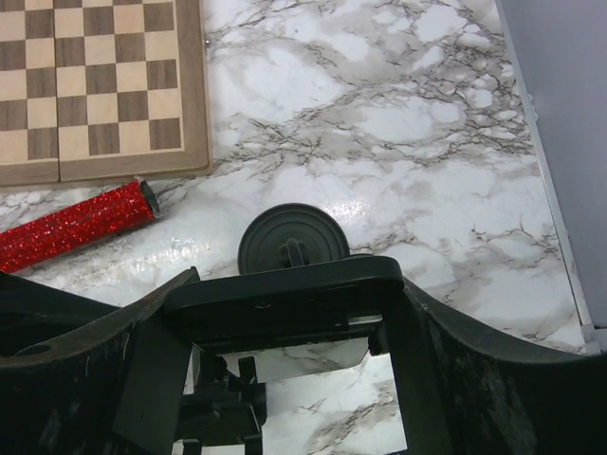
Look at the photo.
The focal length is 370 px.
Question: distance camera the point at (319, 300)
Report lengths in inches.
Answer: 4.3in from the camera.

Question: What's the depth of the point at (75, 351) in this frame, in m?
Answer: Roughly 0.074m from the viewpoint.

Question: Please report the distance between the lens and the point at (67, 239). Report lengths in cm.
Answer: I'd estimate 34.5cm.

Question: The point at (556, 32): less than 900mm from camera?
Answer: yes

